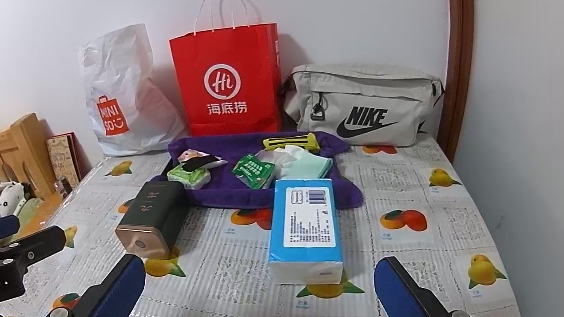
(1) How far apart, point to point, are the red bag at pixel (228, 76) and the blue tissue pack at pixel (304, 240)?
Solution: 16.2 inches
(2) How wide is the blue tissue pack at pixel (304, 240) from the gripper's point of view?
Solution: 3.4 inches
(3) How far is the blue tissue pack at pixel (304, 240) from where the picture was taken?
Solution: 12.8 inches
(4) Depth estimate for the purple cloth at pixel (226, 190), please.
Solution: 17.9 inches
